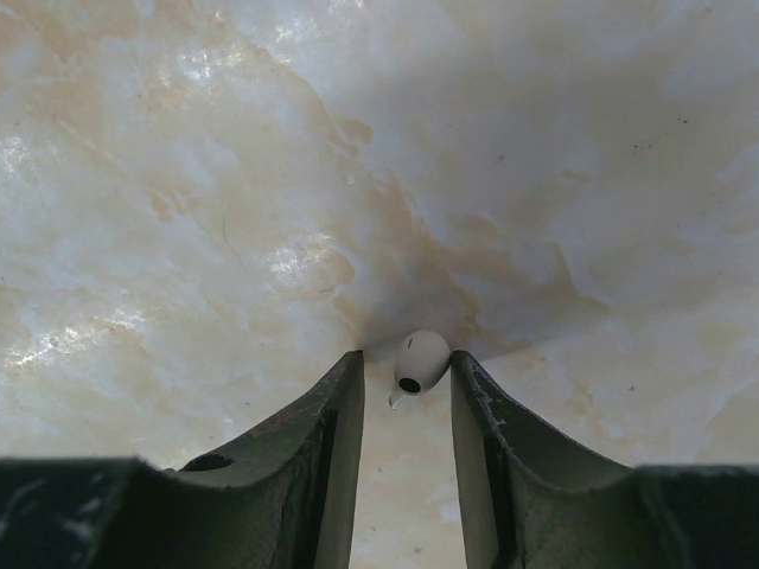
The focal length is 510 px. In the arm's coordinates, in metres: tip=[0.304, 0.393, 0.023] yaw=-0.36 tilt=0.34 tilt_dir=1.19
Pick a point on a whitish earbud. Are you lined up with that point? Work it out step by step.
Whitish earbud: at (422, 355)
Going straight down, the gripper lands at: (407, 358)
Gap right in the picture ~ 0.005 m
Gap up in the picture ~ 0.004 m
Picture right, in the arm's axes = (cos(yaw), sin(yaw)) = (cos(-0.36), sin(-0.36)) = (0.936, -0.352)
Picture up, in the arm's axes = (-sin(yaw), cos(yaw)) = (0.352, 0.936)
Move = gap right * picture right + gap up * picture up = 0.005 * (0.936, -0.352) + 0.004 * (0.352, 0.936) = (0.006, 0.002) m
Goal = tip + move = (0.304, 0.393) + (0.006, 0.002) = (0.310, 0.395) m
Distance to move = sqrt(0.006**2 + 0.002**2) = 0.006 m
Lined up (within 0.02 m)? 0.006 < 0.02, so yes
